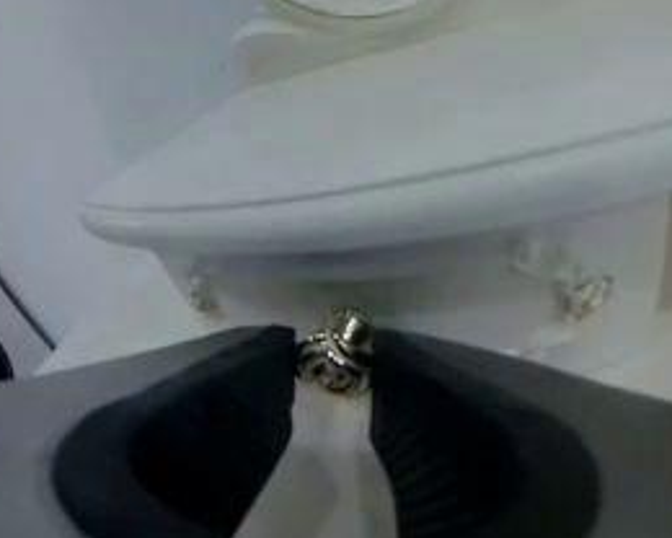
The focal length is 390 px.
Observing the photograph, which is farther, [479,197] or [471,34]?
[471,34]

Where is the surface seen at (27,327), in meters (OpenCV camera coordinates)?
(-0.680, 0.173, 0.772)

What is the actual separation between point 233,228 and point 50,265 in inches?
24.82

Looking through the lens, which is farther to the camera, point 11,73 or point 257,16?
point 11,73

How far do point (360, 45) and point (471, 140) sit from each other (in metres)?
0.134

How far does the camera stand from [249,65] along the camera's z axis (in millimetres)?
198

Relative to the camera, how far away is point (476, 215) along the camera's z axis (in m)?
0.064

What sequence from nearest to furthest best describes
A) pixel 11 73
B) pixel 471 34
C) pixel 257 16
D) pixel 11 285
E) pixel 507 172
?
1. pixel 507 172
2. pixel 471 34
3. pixel 257 16
4. pixel 11 73
5. pixel 11 285

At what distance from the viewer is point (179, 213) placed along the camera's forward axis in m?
0.093

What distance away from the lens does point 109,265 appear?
47.0 cm

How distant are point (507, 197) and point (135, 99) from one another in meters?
0.322

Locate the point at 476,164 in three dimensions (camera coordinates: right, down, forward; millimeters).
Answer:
(24, -17, 62)

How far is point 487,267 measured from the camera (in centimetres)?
10.5

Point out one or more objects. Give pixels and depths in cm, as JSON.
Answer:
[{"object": "shelf", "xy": [593, 128], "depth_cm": 5.6}, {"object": "small metal drawer knob", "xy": [334, 355], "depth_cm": 11.6}]

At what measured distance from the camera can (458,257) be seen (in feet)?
0.344

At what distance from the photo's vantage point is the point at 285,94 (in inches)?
6.24

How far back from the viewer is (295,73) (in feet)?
0.630

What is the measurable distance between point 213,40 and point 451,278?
22.9 centimetres
